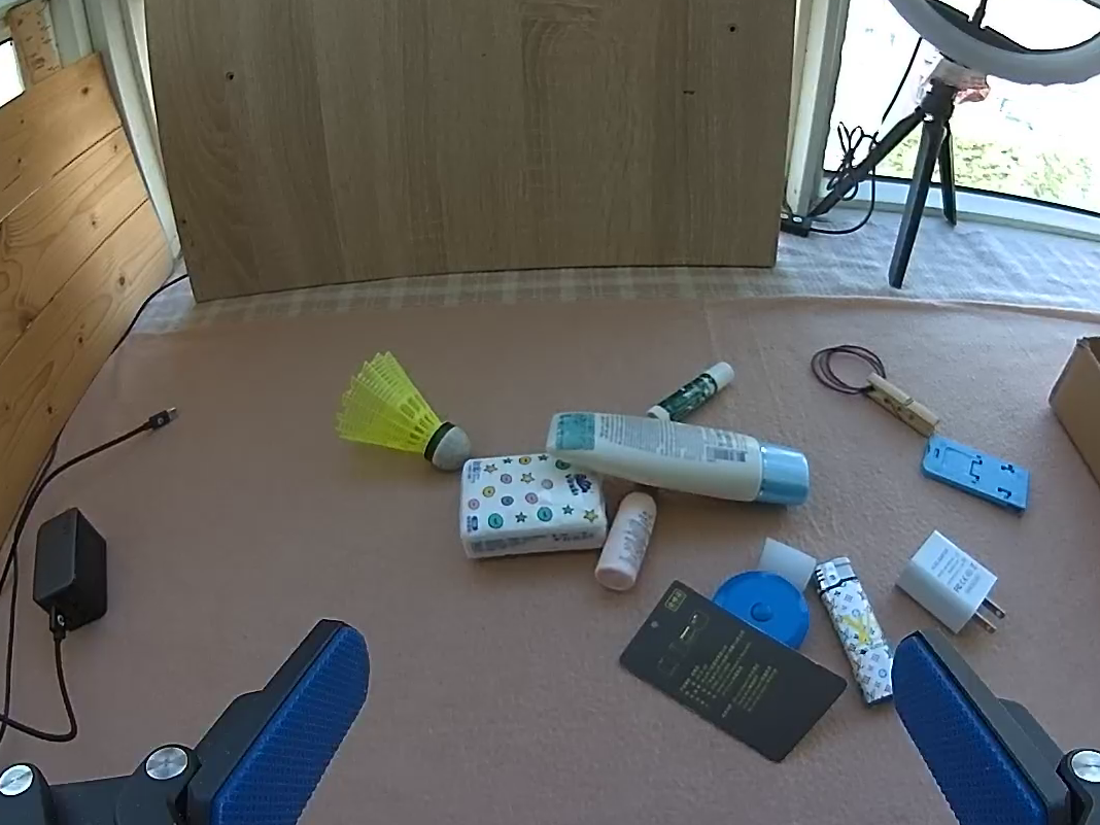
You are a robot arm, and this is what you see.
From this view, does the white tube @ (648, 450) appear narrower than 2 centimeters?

no

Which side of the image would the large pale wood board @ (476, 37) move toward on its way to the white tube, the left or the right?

right

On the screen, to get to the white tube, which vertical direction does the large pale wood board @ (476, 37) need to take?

down

